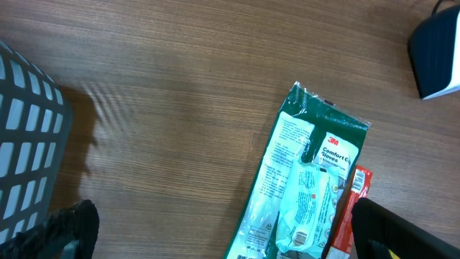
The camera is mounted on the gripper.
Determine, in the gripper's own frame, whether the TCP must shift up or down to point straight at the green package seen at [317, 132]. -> down
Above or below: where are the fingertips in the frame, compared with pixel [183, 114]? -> below
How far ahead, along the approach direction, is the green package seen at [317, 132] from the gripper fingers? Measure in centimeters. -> 22.0
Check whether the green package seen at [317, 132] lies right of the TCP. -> yes
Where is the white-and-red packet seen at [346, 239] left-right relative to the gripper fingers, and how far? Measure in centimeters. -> right 4.5
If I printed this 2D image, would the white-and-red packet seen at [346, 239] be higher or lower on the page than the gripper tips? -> lower
